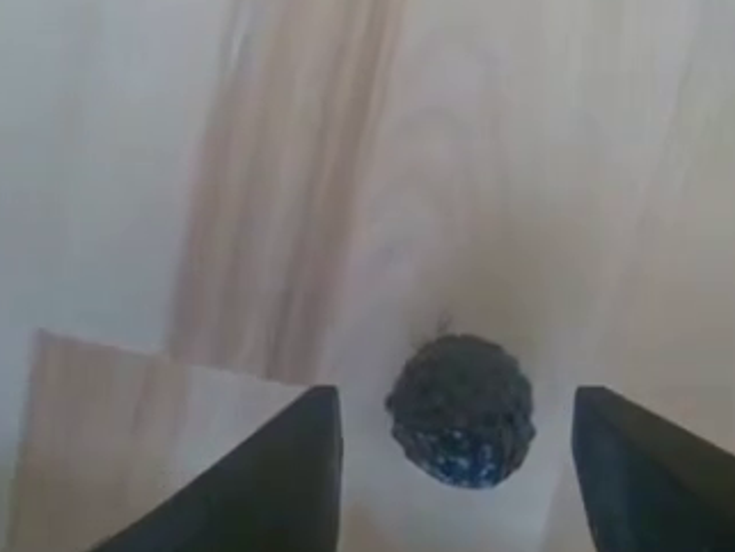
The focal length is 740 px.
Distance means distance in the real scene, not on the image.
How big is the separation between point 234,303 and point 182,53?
40 millimetres

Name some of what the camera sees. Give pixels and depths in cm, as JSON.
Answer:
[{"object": "dark round berry", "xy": [463, 413], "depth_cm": 11.0}]

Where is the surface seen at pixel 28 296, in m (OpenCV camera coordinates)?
(-0.055, 0.003, 0.123)

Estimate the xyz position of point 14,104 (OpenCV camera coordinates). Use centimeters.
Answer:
(-5.5, -2.7, 11.8)

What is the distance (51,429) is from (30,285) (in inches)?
0.98

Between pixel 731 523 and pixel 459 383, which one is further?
pixel 459 383

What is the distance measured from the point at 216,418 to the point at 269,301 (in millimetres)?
22

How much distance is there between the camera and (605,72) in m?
0.116

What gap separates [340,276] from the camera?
122 mm

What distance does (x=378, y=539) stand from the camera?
0.428 ft

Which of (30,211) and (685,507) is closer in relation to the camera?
(685,507)

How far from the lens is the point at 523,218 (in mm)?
120

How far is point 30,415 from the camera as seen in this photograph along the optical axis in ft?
0.418

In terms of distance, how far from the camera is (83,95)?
0.118 meters

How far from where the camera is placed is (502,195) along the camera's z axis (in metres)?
0.119

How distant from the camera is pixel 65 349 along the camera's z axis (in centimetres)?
12.5

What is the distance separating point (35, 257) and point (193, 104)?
0.036m
